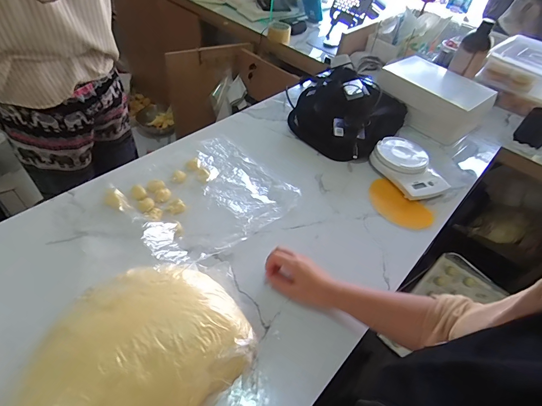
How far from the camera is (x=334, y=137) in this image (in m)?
0.788

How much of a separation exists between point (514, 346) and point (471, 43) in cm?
102.0

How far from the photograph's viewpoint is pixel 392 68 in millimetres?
1035

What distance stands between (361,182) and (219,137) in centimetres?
37.2

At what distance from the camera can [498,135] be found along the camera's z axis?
1.013m

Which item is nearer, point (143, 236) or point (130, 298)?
point (130, 298)

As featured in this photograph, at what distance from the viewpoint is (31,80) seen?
0.749 meters

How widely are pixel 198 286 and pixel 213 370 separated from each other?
0.391 feet

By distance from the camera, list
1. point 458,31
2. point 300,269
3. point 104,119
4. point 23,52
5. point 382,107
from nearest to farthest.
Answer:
point 300,269 < point 23,52 < point 382,107 < point 104,119 < point 458,31

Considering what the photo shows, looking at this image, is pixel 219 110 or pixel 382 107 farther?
pixel 219 110

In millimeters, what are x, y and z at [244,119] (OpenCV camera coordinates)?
(-74, -233, 884)

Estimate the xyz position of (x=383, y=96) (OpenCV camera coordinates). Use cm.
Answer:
(31.6, -30.0, 89.8)

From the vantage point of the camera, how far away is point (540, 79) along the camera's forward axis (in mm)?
1011

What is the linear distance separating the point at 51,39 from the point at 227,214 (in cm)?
56.1

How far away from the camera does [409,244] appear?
63.9cm

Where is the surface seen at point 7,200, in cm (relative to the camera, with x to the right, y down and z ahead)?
(-140.6, -1.1, 169.9)

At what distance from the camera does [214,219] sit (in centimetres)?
62.1

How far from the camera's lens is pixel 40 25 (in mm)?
671

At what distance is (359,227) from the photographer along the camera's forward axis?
2.189 ft

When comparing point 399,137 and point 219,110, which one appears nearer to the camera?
point 399,137

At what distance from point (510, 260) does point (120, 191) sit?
4.479ft

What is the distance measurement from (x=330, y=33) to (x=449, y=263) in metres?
0.978

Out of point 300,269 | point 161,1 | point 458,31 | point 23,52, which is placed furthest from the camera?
point 161,1
